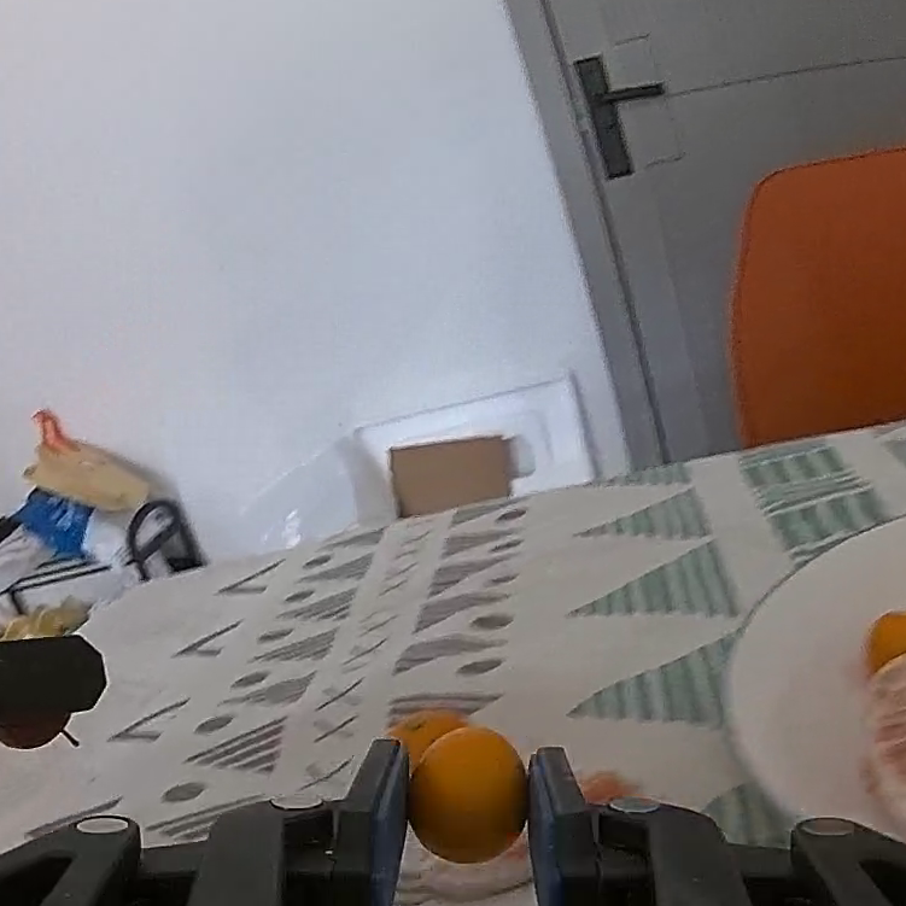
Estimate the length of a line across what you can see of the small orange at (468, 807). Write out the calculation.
Physical span ≈ 2.0 cm
Opposite edges: (468, 726), (468, 863)
Apparent span = 863 - 726 = 137 px
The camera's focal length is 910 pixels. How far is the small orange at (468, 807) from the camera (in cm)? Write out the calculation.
Depth = focal length × physical span / apparent span = 910 × 2.0 / 137 = 13.3 cm
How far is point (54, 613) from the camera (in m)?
1.96
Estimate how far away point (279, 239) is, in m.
1.70
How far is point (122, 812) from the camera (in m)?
0.34
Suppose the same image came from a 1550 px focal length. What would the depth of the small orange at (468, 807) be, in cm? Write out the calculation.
Depth = focal length × physical span / apparent span = 1550 × 2.0 / 137 = 22.6 cm
